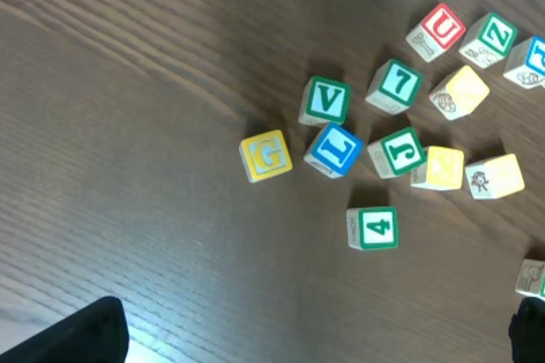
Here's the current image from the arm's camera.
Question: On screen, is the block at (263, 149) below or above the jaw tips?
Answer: above

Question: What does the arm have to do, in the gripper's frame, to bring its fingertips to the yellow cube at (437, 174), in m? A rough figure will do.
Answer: right: 0.09, down: 0.08 and forward: 0.23

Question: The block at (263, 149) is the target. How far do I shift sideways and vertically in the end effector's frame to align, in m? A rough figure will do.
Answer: left: 0.04 and down: 0.05

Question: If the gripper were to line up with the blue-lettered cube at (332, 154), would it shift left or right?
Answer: right

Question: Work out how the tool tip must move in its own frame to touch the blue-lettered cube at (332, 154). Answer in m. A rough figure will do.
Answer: right: 0.01, down: 0.06 and forward: 0.22

